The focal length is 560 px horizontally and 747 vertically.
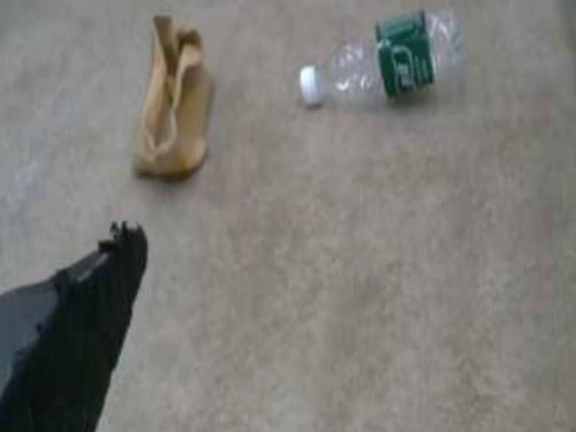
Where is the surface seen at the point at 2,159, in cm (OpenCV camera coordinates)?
(-33.1, -4.8, 68.6)

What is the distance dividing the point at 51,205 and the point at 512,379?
0.480 m

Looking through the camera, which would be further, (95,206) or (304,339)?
(95,206)

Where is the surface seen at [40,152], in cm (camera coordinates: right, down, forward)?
(-28.5, -5.4, 68.0)

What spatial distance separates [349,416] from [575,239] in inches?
9.30

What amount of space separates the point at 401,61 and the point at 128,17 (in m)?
0.456

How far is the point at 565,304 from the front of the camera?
1.427 ft

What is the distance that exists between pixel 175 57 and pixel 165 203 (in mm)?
156

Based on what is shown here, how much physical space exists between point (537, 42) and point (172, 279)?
0.473 metres

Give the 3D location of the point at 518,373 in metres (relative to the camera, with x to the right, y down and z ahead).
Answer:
(0.175, 0.090, 0.407)

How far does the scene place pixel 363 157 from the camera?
0.584 m

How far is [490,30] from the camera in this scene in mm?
693

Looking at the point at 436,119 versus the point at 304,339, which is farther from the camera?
the point at 436,119

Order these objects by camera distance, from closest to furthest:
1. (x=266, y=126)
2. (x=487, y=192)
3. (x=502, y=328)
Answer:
(x=502, y=328) → (x=487, y=192) → (x=266, y=126)

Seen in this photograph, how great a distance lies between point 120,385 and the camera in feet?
1.520

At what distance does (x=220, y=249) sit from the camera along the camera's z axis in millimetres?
537

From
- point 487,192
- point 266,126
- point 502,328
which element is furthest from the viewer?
point 266,126

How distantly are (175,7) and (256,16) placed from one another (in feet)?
0.434

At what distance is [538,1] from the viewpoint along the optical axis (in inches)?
28.17

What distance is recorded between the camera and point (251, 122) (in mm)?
651

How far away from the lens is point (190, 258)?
0.537m

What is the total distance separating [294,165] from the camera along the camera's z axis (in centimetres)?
59.4

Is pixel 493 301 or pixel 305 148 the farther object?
pixel 305 148
